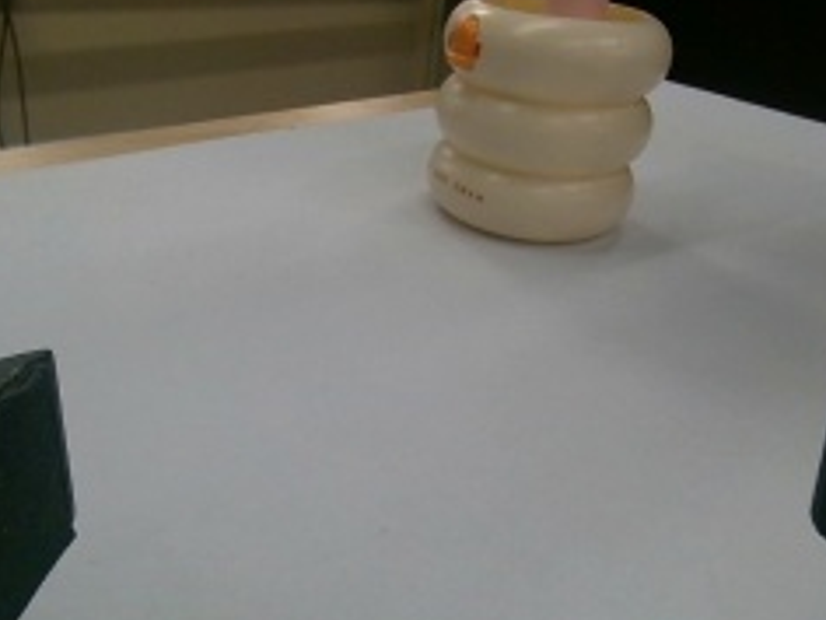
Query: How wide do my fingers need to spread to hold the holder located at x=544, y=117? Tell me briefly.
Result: Looks like 9.7 centimeters.
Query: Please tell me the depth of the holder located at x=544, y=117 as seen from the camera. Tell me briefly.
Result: Its depth is about 33.0 centimeters.
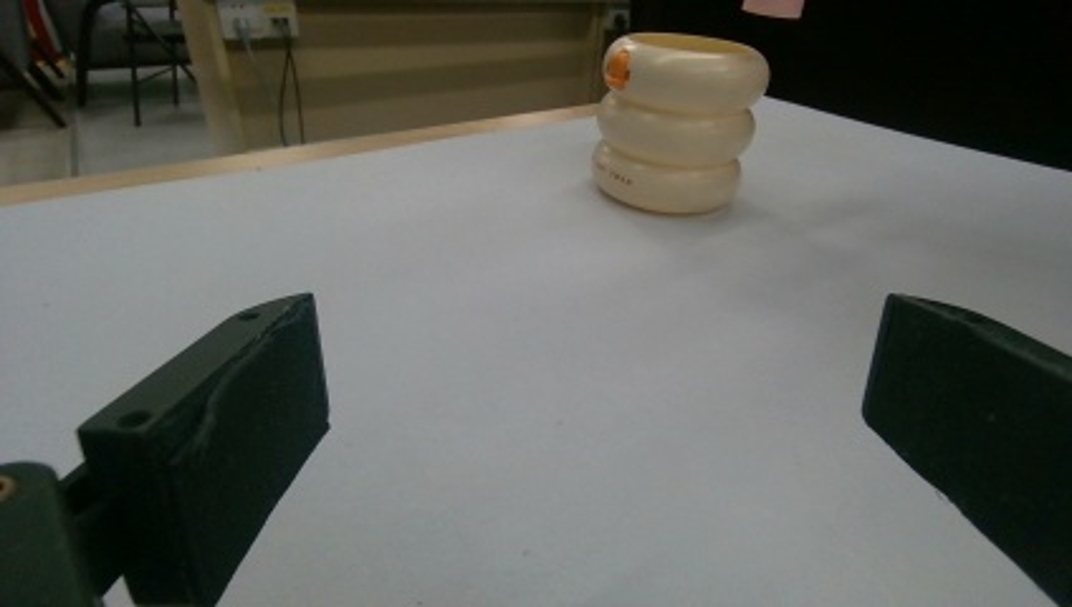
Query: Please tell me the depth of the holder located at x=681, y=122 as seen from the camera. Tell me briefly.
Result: Its depth is about 32.8 centimeters.
